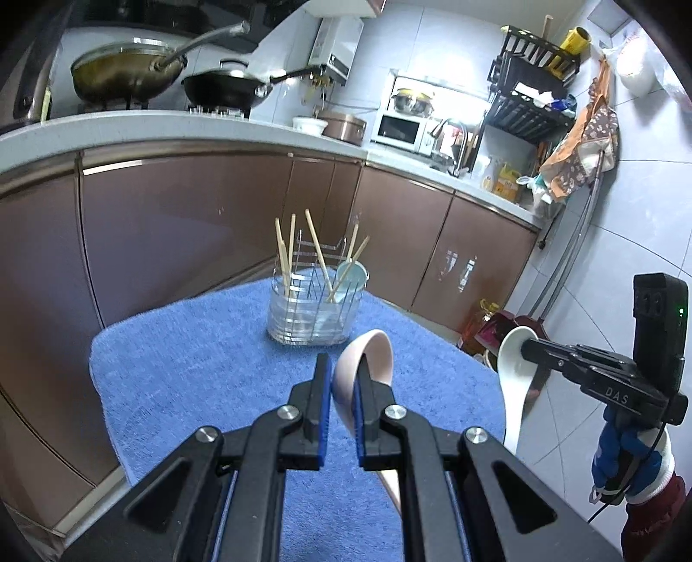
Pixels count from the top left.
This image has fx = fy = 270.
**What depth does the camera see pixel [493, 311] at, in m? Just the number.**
1.068

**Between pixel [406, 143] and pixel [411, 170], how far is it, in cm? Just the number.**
57.1

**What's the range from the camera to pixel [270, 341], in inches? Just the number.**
16.6

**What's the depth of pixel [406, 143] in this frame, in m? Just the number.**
1.484

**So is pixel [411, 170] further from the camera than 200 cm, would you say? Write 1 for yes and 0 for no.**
0

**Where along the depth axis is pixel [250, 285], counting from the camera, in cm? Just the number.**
54.3

